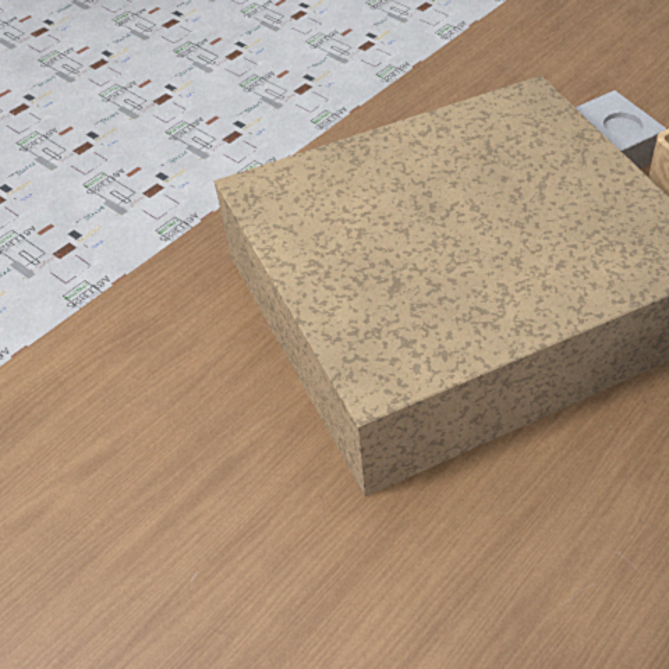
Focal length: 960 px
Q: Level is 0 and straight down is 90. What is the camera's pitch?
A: Roughly 49 deg
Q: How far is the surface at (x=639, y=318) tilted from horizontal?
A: Roughly 90 deg
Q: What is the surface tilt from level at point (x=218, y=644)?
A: Roughly 0 deg
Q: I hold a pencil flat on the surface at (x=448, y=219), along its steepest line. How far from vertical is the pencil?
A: Roughly 90 deg
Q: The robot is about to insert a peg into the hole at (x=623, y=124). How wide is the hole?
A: Roughly 2.7 centimeters
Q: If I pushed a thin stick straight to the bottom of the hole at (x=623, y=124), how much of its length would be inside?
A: Roughly 0.4 centimeters
